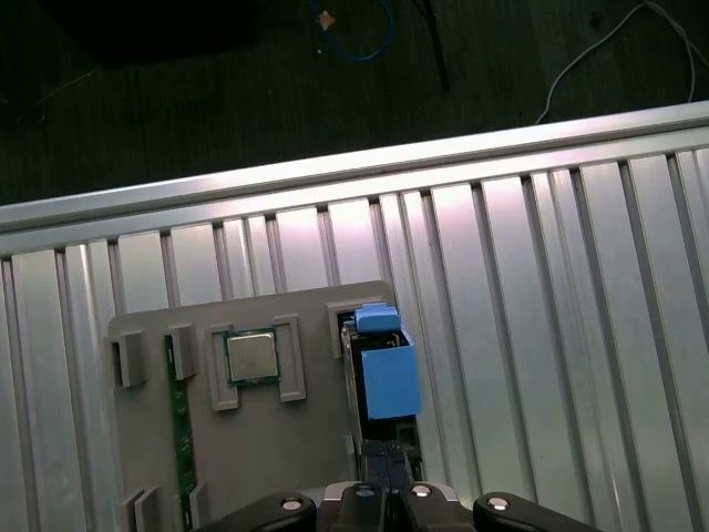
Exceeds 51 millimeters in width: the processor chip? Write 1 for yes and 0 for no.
0

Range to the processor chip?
Approx. 299 millimeters.

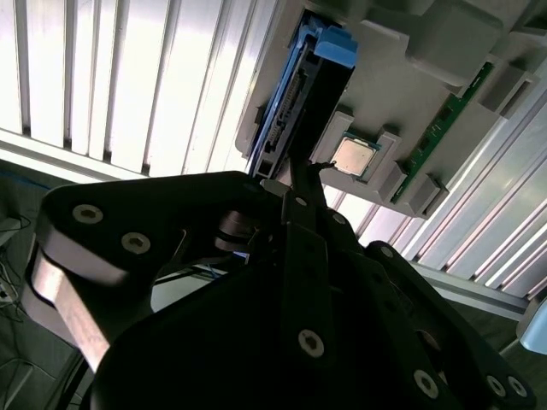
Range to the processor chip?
Approx. 303 millimeters.

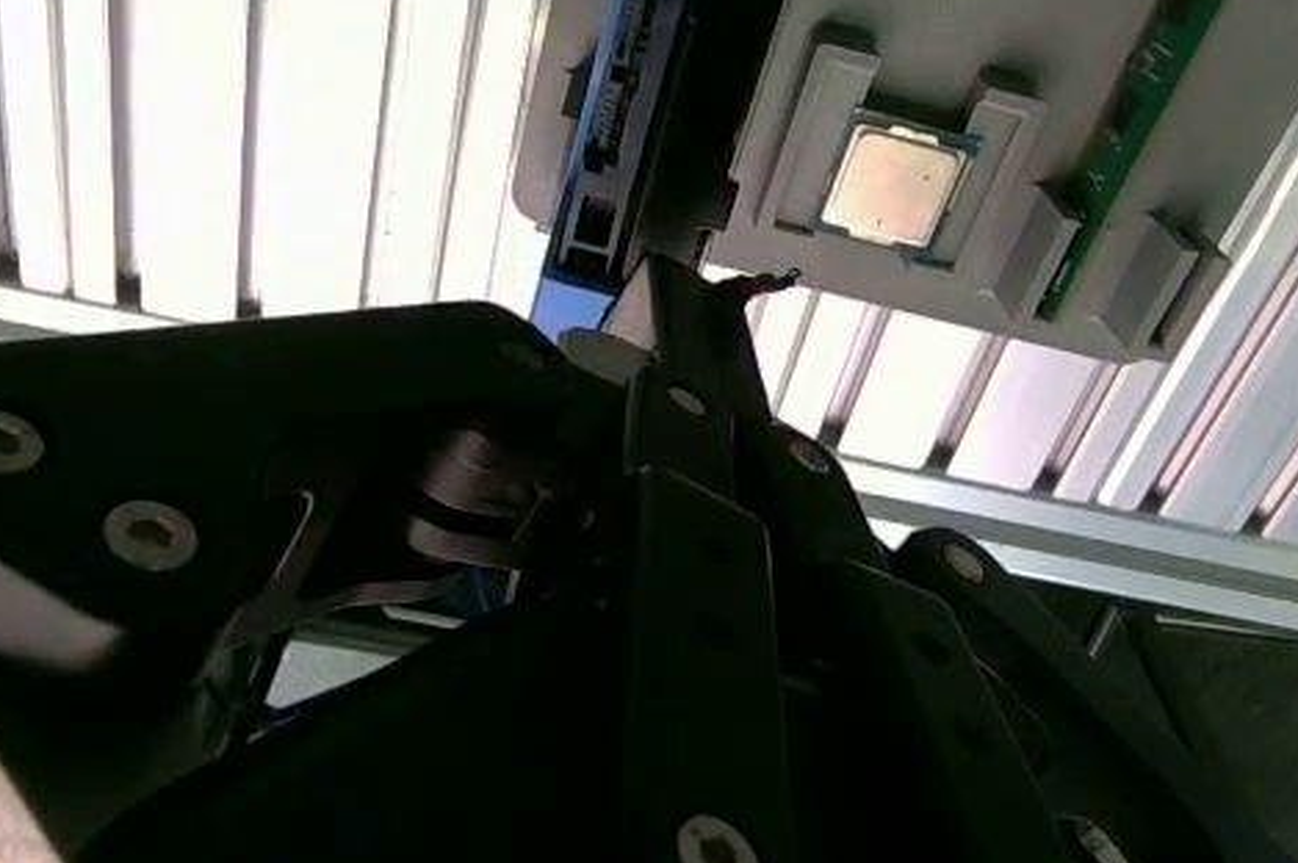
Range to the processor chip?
Approx. 301 millimeters.

